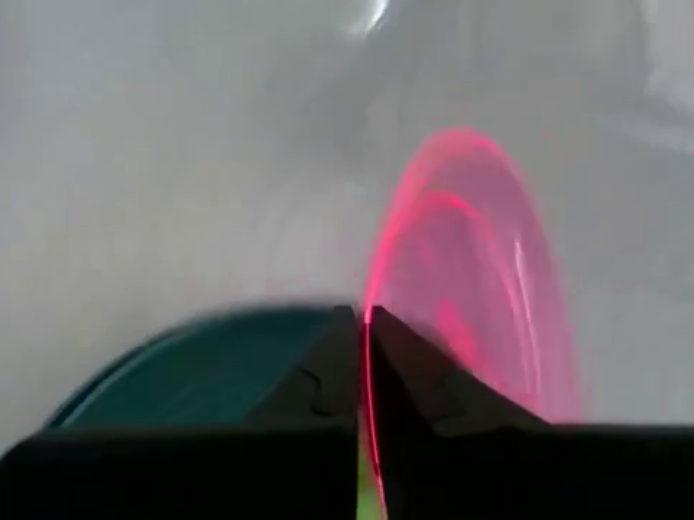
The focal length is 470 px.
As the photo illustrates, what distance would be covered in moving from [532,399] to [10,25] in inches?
14.69

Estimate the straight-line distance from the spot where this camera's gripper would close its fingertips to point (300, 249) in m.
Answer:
0.163

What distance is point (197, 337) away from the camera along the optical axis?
202 millimetres

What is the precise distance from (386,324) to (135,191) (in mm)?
200

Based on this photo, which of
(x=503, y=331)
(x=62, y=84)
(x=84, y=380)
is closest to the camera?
(x=84, y=380)

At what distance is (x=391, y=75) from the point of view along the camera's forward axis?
328mm

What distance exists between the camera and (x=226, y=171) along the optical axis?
266 millimetres

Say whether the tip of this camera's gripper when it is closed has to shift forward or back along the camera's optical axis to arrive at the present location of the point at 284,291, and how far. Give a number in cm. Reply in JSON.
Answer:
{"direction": "forward", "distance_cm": 14.8}

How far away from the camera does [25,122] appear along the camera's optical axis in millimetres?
236

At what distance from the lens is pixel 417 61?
34.0 centimetres

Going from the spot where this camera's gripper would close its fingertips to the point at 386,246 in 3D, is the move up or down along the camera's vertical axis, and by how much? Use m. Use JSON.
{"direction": "up", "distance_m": 0.027}

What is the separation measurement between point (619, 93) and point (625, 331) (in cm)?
20.3

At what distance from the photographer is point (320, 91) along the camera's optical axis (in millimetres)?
304

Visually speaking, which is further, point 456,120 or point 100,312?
point 456,120

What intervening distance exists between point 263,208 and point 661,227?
11.93 inches

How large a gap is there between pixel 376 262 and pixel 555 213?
145 millimetres

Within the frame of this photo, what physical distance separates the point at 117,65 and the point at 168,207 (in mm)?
93

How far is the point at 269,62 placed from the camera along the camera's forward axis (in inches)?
11.72

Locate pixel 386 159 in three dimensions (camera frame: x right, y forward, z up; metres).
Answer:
(0.025, 0.306, 0.065)

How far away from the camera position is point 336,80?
31.1 cm

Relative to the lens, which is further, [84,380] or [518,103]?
[518,103]

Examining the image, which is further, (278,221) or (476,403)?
(278,221)

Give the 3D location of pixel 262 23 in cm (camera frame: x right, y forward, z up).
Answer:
(-5.6, 30.5, 15.6)

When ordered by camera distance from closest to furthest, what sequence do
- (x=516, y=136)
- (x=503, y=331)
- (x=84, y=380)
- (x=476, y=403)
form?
(x=476, y=403) → (x=84, y=380) → (x=503, y=331) → (x=516, y=136)

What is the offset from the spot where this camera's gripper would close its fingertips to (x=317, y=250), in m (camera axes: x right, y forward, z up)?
(-0.019, 0.162, 0.024)

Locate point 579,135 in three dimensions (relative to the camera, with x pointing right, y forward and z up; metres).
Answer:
(0.177, 0.371, 0.096)

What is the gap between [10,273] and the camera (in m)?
0.214
